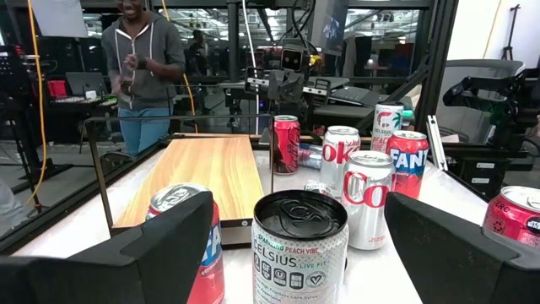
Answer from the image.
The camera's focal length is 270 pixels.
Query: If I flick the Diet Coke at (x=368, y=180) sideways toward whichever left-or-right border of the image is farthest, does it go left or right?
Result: left
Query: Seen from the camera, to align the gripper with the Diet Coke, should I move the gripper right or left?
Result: right
